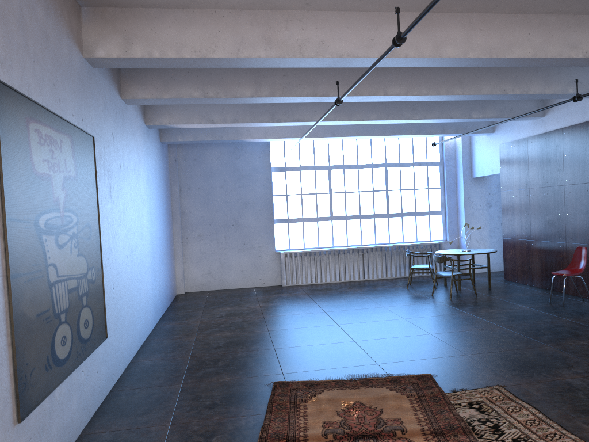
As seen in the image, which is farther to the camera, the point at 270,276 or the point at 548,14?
the point at 270,276

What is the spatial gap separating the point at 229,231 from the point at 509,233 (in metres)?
6.67

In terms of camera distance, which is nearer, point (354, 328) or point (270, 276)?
point (354, 328)

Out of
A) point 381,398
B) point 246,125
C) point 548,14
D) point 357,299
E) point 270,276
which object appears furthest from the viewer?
point 270,276

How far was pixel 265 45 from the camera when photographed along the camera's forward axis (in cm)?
544

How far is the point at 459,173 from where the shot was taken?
44.1 feet

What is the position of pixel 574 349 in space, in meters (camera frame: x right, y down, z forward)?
(3.09, 1.40, 6.08)

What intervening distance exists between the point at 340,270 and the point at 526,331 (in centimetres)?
637

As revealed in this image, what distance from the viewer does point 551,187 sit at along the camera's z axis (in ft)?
32.9

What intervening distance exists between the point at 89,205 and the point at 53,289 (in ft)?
4.39

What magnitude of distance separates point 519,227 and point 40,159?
9.89 metres

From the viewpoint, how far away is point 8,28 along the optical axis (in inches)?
132

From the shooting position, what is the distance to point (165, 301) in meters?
10.3

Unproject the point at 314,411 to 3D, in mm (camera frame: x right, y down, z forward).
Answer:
(-10, 1589, 4509)

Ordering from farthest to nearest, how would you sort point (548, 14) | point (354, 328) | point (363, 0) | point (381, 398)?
point (354, 328), point (548, 14), point (363, 0), point (381, 398)

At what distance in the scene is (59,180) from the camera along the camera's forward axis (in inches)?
163

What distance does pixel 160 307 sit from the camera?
942 cm

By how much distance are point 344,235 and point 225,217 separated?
308 cm

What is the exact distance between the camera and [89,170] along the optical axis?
5.06 m

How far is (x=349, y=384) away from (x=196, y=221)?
27.1 feet

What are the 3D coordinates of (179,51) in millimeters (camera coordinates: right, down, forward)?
(-1424, -1875, 5289)

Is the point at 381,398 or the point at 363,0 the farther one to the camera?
the point at 363,0

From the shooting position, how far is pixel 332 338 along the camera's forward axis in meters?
7.20
